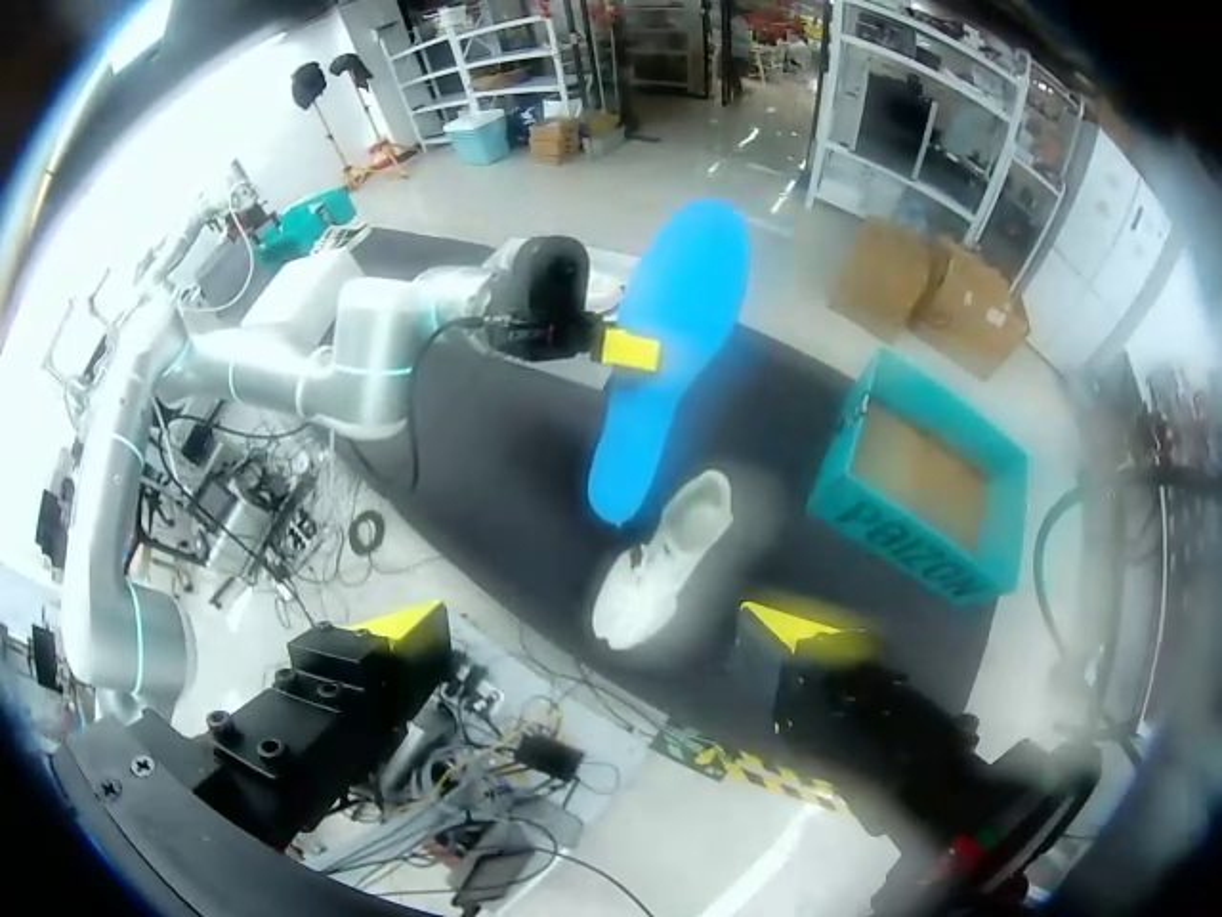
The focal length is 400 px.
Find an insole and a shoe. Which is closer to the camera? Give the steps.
Insole: at (692, 287), depth ≈ 24.2 cm
Shoe: at (671, 547), depth ≈ 46.5 cm
Compare the depths: 24.2 < 46.5
Closer to the camera: insole
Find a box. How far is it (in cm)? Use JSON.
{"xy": [839, 507], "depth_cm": 53.8}
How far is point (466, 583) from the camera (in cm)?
137.9
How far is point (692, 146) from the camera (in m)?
2.687
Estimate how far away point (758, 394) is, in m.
0.711
